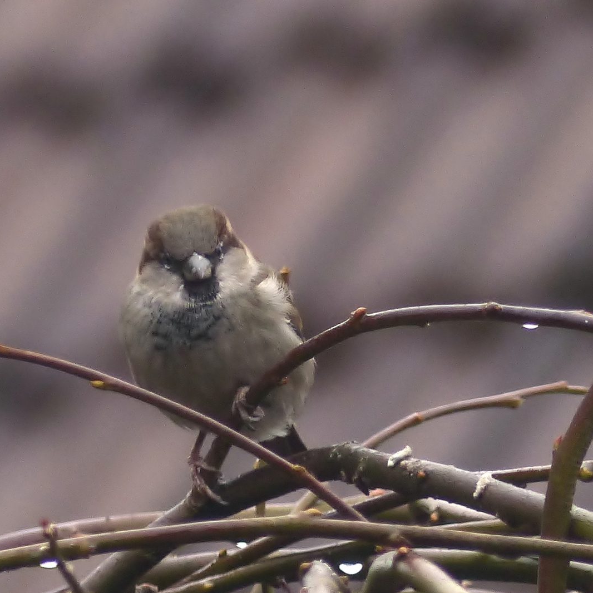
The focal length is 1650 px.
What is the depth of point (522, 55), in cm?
78.2
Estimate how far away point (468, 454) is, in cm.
72.7
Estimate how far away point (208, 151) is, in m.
0.77
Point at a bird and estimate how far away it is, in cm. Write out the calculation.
Location: (213, 326)
Edge pixels: (161, 217), (279, 452)
Apparent size = √((279 - 161)² + (452 - 217)²) = 263 px
Physical size ≈ 10.5 cm
Depth = focal length · physical size / apparent size = 1650 · 10.5 / 263 = 65.9 cm
